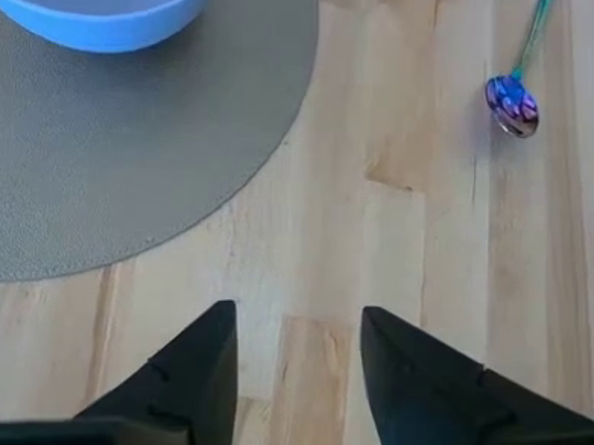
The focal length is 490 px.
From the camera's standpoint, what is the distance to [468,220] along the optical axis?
0.335 meters

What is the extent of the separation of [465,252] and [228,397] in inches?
10.70

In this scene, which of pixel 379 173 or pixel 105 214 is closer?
pixel 105 214

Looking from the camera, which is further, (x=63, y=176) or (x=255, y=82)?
(x=255, y=82)

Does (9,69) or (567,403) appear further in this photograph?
(567,403)

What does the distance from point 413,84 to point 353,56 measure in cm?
4.6

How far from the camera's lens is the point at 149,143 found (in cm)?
28.8

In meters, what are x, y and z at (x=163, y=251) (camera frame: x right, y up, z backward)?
(-0.077, -0.016, -0.276)

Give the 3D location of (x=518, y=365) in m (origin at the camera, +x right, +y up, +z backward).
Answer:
(0.141, -0.091, -0.320)

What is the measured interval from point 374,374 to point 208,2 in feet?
0.962

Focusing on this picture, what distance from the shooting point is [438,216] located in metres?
0.329

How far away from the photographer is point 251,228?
0.293 m

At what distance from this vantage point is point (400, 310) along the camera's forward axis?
30.7cm

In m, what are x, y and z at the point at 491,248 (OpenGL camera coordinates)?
(0.128, -0.017, -0.334)

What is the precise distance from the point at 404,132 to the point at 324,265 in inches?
4.28

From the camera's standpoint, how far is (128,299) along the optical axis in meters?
0.265

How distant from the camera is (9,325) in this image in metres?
0.245

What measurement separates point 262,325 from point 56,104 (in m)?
0.176

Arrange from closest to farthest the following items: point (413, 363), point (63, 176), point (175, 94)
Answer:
point (413, 363)
point (63, 176)
point (175, 94)

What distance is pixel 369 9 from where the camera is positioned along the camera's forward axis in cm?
35.4

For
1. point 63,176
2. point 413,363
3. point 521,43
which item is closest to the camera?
point 413,363

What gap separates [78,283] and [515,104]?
30.0 cm

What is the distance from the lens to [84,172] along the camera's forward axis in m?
0.274
